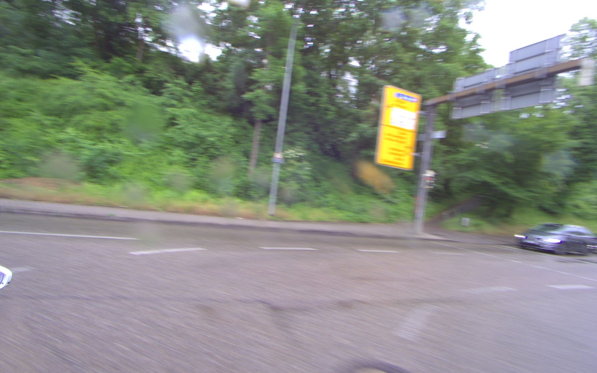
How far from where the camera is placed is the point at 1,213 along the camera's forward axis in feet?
28.0

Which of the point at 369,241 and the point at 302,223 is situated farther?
the point at 302,223

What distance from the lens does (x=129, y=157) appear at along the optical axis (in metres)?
15.4

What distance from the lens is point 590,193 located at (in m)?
36.7

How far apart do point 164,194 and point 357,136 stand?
34.5ft

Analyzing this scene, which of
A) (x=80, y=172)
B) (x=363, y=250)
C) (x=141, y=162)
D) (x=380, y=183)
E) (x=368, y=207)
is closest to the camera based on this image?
(x=363, y=250)

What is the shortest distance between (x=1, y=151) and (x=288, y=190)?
12095 millimetres

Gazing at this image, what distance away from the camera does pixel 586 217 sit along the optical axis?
109ft

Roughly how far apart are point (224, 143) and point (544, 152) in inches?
805

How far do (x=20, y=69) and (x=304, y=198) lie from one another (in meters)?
19.6

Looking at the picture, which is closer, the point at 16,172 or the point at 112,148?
the point at 16,172

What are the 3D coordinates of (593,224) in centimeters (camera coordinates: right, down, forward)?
(3128, 308, 3271)

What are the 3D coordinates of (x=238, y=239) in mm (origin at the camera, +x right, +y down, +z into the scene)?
(-1707, 1178, 8494)

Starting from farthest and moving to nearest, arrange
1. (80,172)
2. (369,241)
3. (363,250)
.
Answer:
1. (80,172)
2. (369,241)
3. (363,250)

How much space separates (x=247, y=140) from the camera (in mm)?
21796

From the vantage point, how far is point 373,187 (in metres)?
21.3

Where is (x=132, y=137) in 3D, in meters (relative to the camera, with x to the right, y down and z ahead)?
(-8.97, -2.98, 16.44)

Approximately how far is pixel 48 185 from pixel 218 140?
8029 millimetres

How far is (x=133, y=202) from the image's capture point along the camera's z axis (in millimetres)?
11434

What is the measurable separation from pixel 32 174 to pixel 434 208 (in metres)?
24.3

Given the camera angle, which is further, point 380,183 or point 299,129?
point 380,183

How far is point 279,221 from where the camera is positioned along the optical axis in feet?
42.8

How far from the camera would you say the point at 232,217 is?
12433mm
